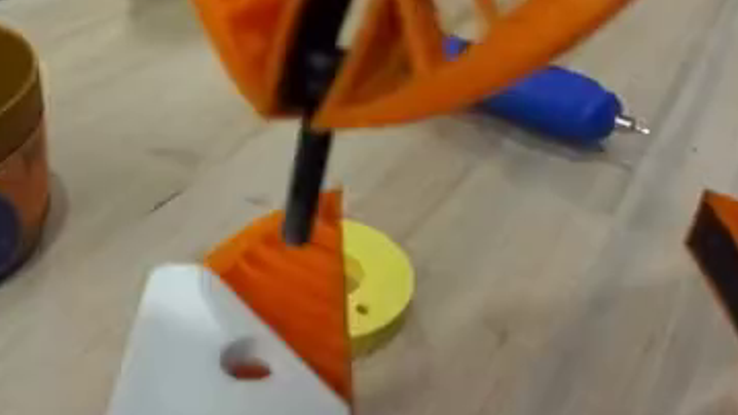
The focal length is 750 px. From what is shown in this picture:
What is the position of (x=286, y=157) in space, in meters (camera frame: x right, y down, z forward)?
(-0.055, -0.034, 0.497)

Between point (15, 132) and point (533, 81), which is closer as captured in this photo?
point (15, 132)

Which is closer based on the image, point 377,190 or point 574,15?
point 574,15

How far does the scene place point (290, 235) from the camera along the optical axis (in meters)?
0.14

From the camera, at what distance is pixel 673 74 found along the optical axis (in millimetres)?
621

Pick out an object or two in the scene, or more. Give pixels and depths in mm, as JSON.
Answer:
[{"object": "yellow disc", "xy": [373, 282], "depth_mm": 385}, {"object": "blue screwdriver", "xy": [547, 105], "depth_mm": 514}, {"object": "white holder", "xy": [198, 397], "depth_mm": 106}, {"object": "thin dark screw", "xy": [305, 183], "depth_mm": 136}]

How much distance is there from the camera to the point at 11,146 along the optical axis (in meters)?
0.35

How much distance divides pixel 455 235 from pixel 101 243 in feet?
0.67

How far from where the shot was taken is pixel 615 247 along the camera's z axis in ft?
1.45

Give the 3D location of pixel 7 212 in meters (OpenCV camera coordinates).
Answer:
(-0.179, 0.002, 0.366)

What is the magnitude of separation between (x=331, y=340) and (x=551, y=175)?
0.39 meters

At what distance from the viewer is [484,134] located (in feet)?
1.74

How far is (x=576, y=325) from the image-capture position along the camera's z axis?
0.39 m

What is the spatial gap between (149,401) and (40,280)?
1.061 ft

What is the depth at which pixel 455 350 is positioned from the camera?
1.228 feet

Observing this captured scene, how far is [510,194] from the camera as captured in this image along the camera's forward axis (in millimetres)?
477

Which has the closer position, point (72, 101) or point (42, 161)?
point (42, 161)
